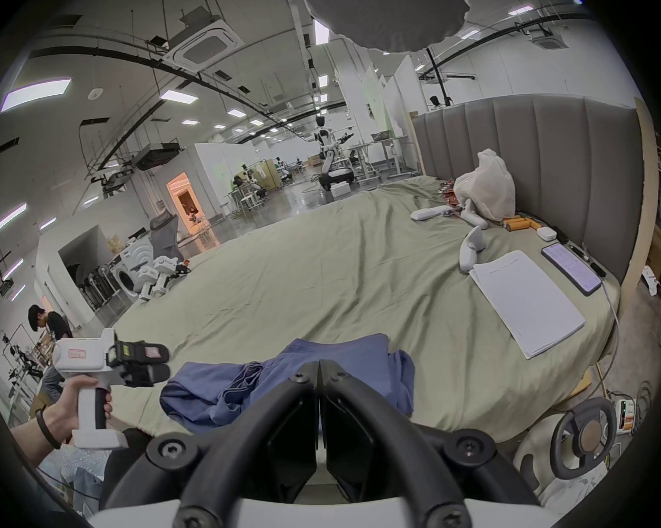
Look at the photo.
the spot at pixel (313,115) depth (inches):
240
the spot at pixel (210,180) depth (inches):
232
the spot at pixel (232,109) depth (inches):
213
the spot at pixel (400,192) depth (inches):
35
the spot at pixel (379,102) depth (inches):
121
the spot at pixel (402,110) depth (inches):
109
